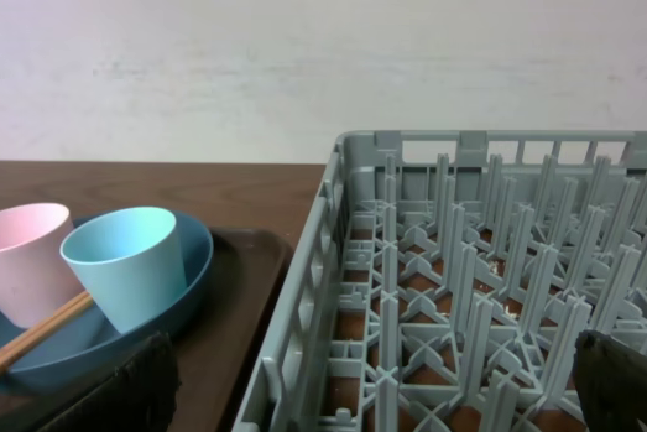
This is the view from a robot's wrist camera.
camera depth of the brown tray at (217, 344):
12.6 in.
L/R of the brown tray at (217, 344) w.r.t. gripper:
Left.
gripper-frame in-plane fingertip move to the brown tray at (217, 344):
Left 4.7 in, down 5.9 in.
